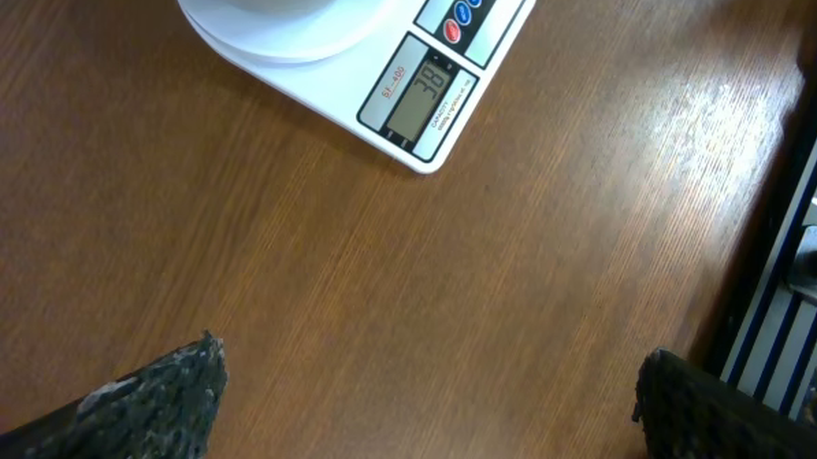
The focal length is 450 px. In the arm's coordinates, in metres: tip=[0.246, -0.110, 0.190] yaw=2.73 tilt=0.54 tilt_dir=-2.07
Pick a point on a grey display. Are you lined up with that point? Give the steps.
Grey display: at (430, 84)
Going straight down, the gripper lands at: (421, 289)
Offset right in the image ≈ 0.004 m
Offset up in the image ≈ 0.133 m
Image right, in the arm's axes = (cos(yaw), sin(yaw)) = (cos(2.73), sin(2.73)) = (-0.916, 0.400)
Image up, in the arm's axes = (-sin(yaw), cos(yaw)) = (-0.400, -0.916)
Move = offset right · image right + offset up · image up = 0.004 · (-0.916, 0.400) + 0.133 · (-0.400, -0.916) = (-0.057, -0.120) m
Target = tip + move = (0.246, -0.110) + (-0.057, -0.120) = (0.189, -0.230) m
Distance to move = √((-0.057)² + (-0.120)²) = 0.133 m
Lined up (within 0.02 m)? 0.133 ≥ 0.02, so no
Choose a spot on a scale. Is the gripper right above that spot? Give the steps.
Scale: at (381, 41)
Going straight down, the gripper lands at: (421, 289)
Offset right in the image ≈ -0.028 m
Offset up in the image ≈ 0.157 m
Image right, in the arm's axes = (cos(yaw), sin(yaw)) = (cos(2.73), sin(2.73)) = (-0.916, 0.400)
Image up, in the arm's axes = (-sin(yaw), cos(yaw)) = (-0.400, -0.916)
Move = offset right · image right + offset up · image up = -0.028 · (-0.916, 0.400) + 0.157 · (-0.400, -0.916) = (-0.037, -0.155) m
Target = tip + move = (0.246, -0.110) + (-0.037, -0.155) = (0.209, -0.265) m
Distance to move = √((-0.037)² + (-0.155)²) = 0.159 m
Lined up (within 0.02 m)? 0.159 ≥ 0.02, so no
